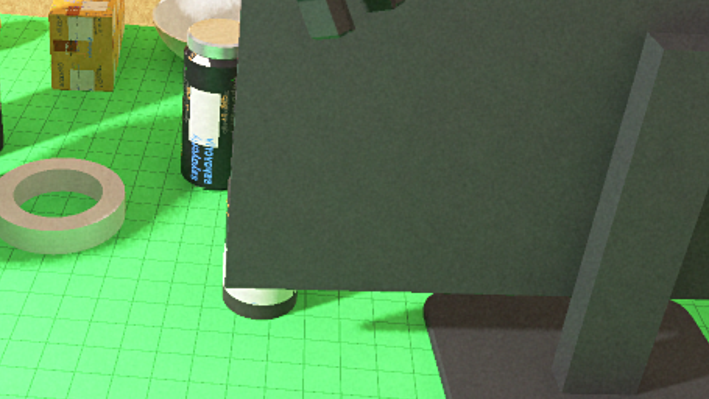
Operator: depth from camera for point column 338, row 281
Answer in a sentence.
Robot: The range from the camera to point column 338, row 281 is 0.665 meters.
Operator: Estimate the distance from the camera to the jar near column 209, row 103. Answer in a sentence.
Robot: From the look of it, the jar near column 209, row 103 is 0.835 meters from the camera.
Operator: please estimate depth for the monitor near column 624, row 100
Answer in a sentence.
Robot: Seen from the camera, the monitor near column 624, row 100 lies at a depth of 0.611 meters.
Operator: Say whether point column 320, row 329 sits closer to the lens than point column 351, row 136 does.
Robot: No.
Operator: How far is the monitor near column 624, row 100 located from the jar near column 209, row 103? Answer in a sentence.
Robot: The jar near column 209, row 103 lies at a distance from the monitor near column 624, row 100 of about 0.370 meters.
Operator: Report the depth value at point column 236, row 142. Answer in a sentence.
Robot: The image puts point column 236, row 142 at a depth of 0.594 meters.
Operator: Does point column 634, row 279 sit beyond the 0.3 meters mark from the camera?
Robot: Yes.
